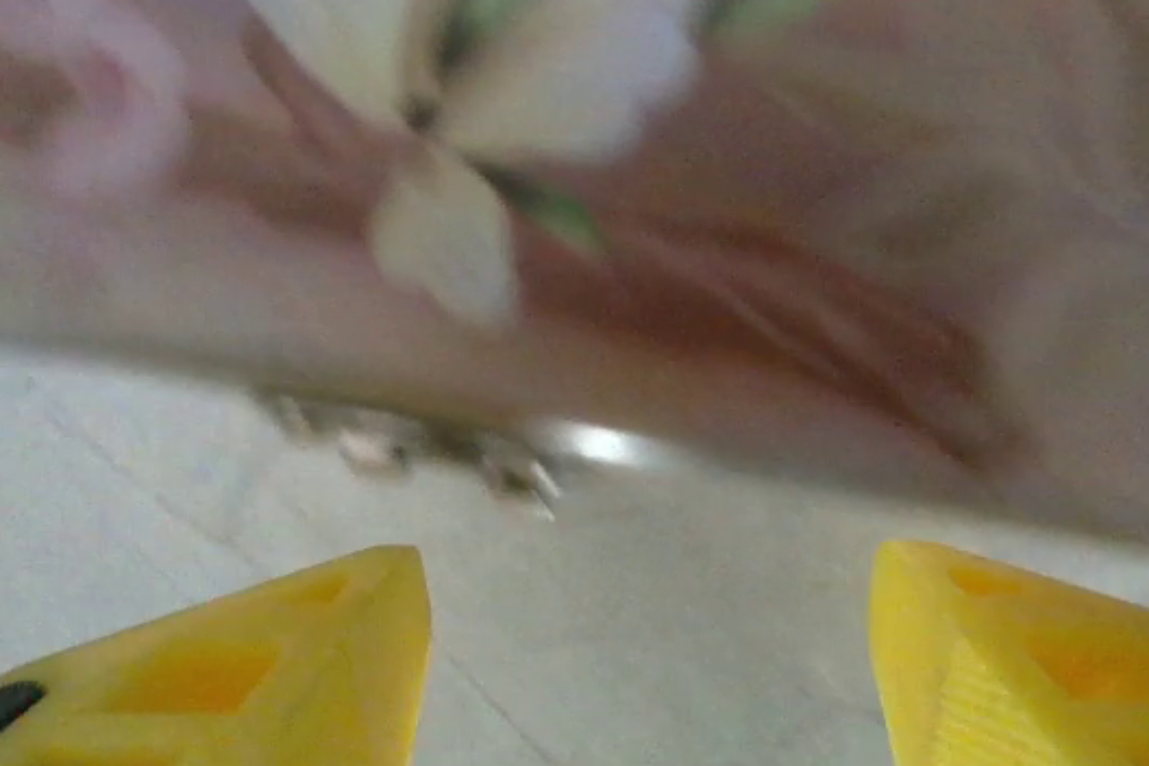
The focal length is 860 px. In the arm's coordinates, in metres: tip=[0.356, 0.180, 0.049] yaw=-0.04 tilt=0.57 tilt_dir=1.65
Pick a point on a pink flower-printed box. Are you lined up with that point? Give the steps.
Pink flower-printed box: at (817, 177)
Spot straight below the gripper: (663, 527)
Error right in the picture ~ 0.024 m
Error up in the picture ~ 0.051 m
Picture right, in the arm's axes = (cos(yaw), sin(yaw)) = (cos(-0.04), sin(-0.04)) = (0.999, -0.040)
Picture up, in the arm's axes = (-sin(yaw), cos(yaw)) = (0.040, 0.999)
Move = error right * picture right + error up * picture up = 0.024 * (0.999, -0.040) + 0.051 * (0.040, 0.999) = (0.026, 0.050) m
Goal = tip + move = (0.356, 0.180) + (0.026, 0.050) = (0.382, 0.230) m
Length of the move = sqrt(0.026**2 + 0.050**2) = 0.056 m
Lined up (within 0.02 m)? 0.056 >= 0.02, so no
